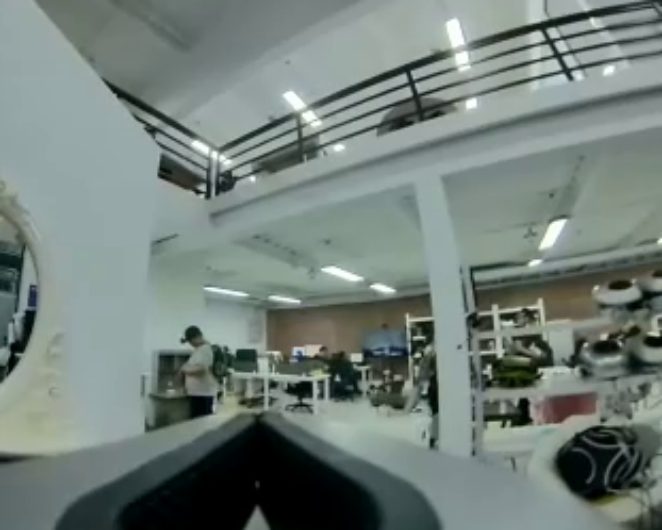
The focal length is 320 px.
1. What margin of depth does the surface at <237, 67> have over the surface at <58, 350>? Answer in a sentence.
The surface at <237, 67> sits deeper in the scene than the surface at <58, 350>, by 3.03 m.
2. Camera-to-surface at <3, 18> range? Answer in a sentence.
Along the camera's viewing axis, the surface at <3, 18> is 0.57 m out.
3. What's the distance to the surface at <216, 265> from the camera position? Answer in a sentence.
The camera is separated from the surface at <216, 265> by 4.73 m.
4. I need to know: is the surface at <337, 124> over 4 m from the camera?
no
